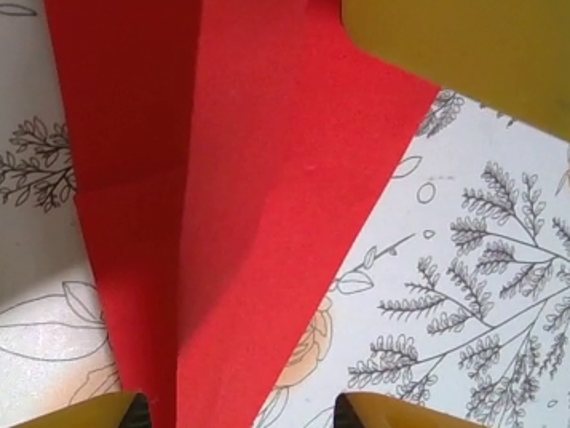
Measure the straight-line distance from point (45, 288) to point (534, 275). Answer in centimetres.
15.6 cm
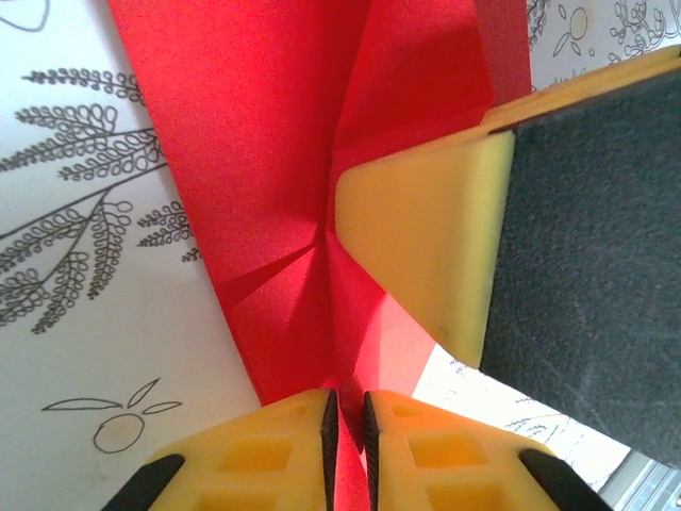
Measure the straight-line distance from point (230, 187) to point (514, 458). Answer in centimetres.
6.5 cm
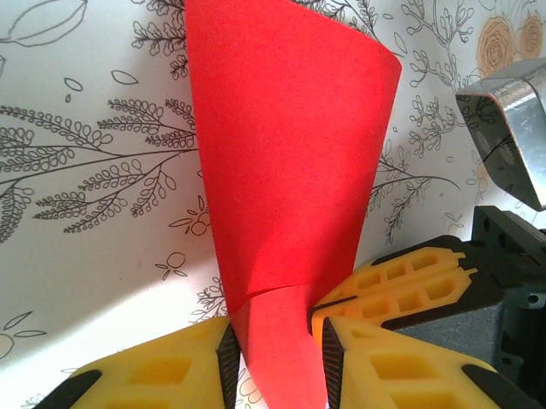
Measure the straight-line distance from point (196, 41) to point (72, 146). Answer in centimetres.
4.7 cm
